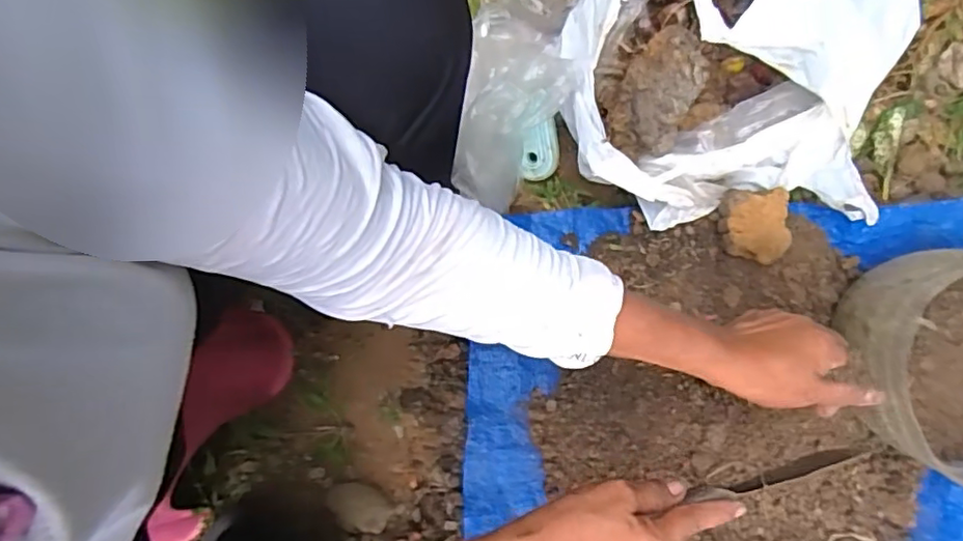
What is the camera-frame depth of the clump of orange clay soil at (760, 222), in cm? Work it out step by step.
Edge pixels: (761, 192), (761, 265)
Physical size across the line of sight ≈ 7.3 cm
Size in the image = 265 - 192 = 73 px
Focal length ≈ 620 px
Depth = focal length × physical size / size in the image = 620 × 7.3 / 73 = 62.0 cm
